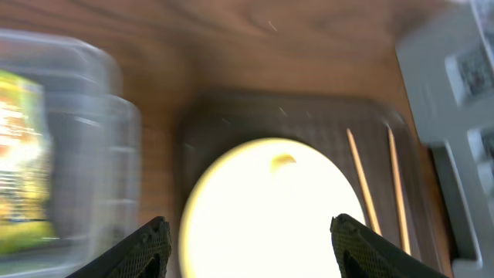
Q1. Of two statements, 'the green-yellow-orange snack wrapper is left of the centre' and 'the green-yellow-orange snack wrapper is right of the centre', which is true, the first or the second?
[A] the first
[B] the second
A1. A

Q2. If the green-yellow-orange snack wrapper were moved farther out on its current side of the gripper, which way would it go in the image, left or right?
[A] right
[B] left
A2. B

